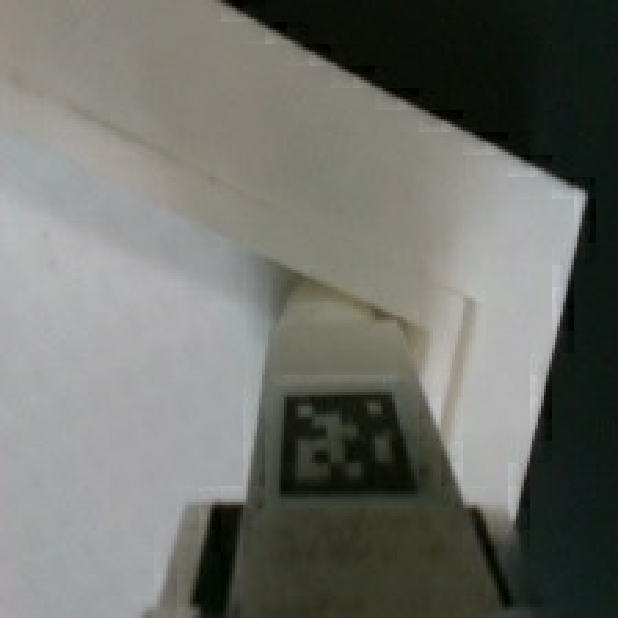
In this picture, how far from the camera is point (539, 445) in inches? Use a full sentence.
Along the camera's viewing axis, point (539, 445) is 5.4 inches out.

Work out how far point (511, 445) is from the camera's viewpoint. In inches, please. Use a full sentence.
Measured from the camera, point (511, 445) is 4.2 inches away.

What's the depth of point (475, 473) in this frame in inches? Use a full sentence.
The camera is separated from point (475, 473) by 4.2 inches.

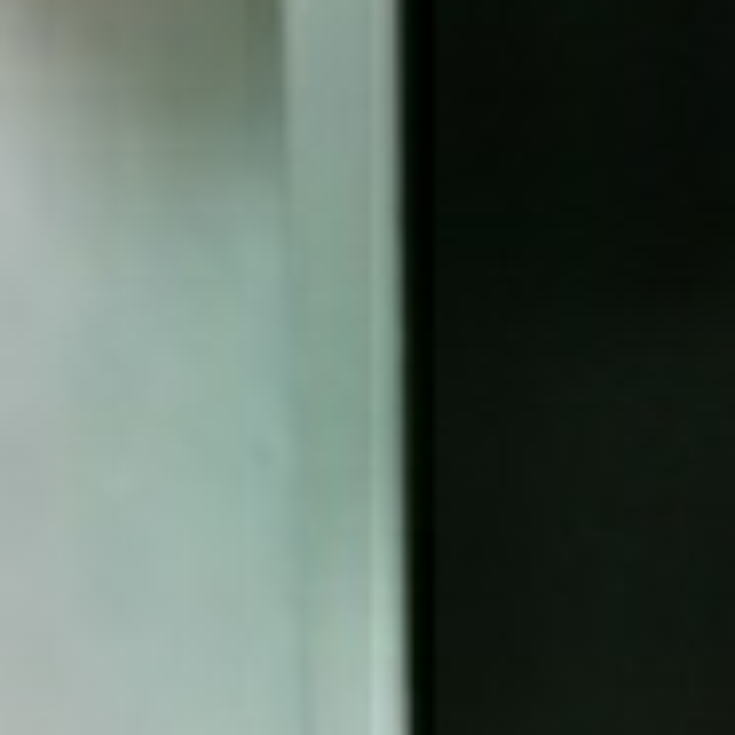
In this picture, how far from the camera is point (667, 580) in inches? Use a full sentence.
Along the camera's viewing axis, point (667, 580) is 4.6 inches out.

Work out how far point (509, 248) is from the camera's viewpoint. In inches, please. Use a full sentence.
Measured from the camera, point (509, 248) is 4.3 inches away.

What's the depth of point (596, 501) in this frame in inches? Use a full sentence.
The camera is separated from point (596, 501) by 4.5 inches.

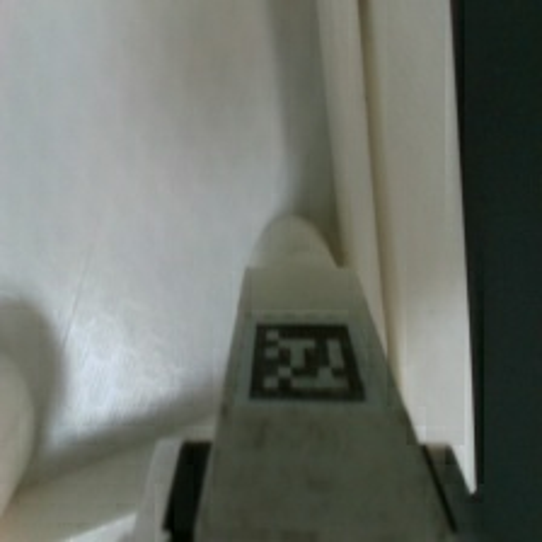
In this picture, how far from the camera is point (160, 330) in inches? Use a full sentence.
Along the camera's viewing axis, point (160, 330) is 5.4 inches out.

Work out how far point (151, 269) is from the camera's viewpoint. In inches, please. Use a full sentence.
Measured from the camera, point (151, 269) is 5.3 inches away.

What's the depth of point (83, 325) in this frame in inches? Use a full sentence.
The camera is separated from point (83, 325) by 5.4 inches.

